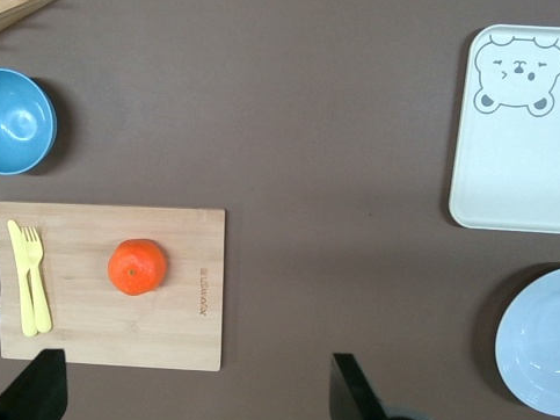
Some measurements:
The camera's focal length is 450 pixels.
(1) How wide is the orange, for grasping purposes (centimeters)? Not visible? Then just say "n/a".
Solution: ~7.9 centimetres
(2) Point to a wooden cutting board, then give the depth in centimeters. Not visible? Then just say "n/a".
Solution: column 108, row 285, 64.2 centimetres
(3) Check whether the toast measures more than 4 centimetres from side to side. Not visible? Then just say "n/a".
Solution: n/a
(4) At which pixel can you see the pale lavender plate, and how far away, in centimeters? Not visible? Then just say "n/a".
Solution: column 550, row 342, 63.0 centimetres
